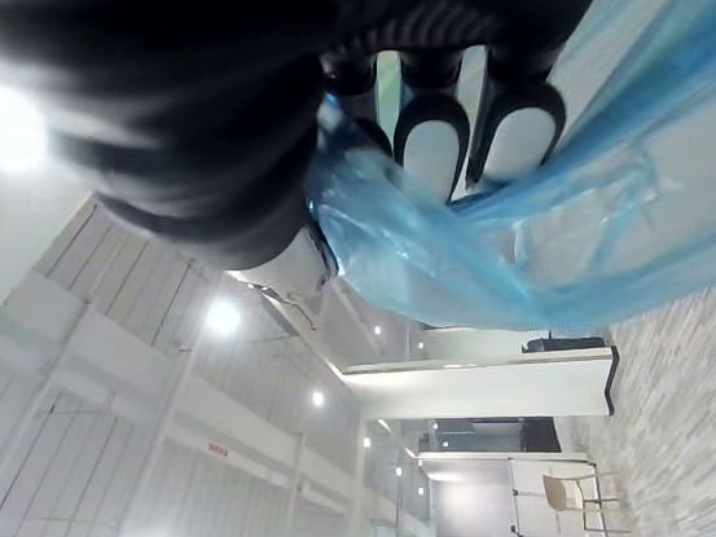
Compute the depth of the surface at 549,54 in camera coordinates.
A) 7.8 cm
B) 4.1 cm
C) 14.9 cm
A)
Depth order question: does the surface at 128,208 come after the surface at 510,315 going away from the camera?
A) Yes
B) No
B)
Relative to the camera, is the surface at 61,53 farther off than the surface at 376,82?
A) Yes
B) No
B)
